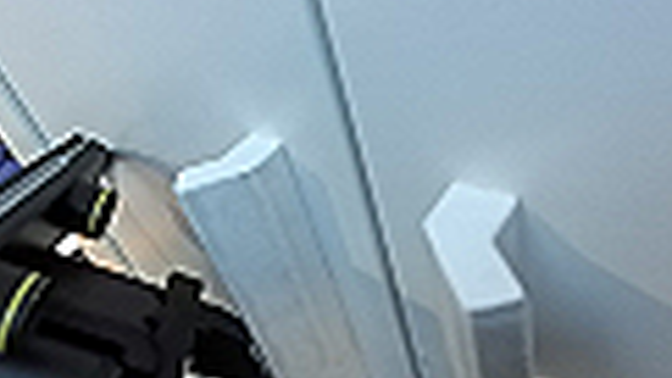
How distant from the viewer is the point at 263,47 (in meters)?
0.121

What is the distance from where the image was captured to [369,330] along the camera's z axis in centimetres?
18.0

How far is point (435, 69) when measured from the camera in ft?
0.317

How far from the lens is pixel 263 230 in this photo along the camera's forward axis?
5.77 inches

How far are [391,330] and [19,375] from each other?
0.123 meters

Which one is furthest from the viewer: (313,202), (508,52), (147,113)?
(147,113)

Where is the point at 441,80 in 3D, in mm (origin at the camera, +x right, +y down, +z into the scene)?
(20, -21, 98)

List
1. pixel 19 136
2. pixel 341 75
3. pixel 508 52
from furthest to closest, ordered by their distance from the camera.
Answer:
pixel 19 136
pixel 341 75
pixel 508 52

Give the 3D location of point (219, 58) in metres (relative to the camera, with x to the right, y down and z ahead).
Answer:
(-0.034, -0.038, 0.136)

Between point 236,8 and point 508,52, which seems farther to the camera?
point 236,8

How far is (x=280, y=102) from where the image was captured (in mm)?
132

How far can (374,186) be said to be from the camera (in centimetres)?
13.0

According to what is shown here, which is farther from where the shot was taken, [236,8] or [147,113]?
[147,113]

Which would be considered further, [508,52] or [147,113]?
[147,113]

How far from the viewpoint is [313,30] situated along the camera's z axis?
109mm

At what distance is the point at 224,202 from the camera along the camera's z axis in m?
0.138

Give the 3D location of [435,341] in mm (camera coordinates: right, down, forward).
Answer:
(31, 48, 161)

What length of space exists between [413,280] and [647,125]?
79 millimetres

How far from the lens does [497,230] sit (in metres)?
0.100

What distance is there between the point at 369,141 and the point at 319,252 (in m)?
0.054

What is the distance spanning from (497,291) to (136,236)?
27.9 cm

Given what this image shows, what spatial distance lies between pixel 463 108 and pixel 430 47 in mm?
14
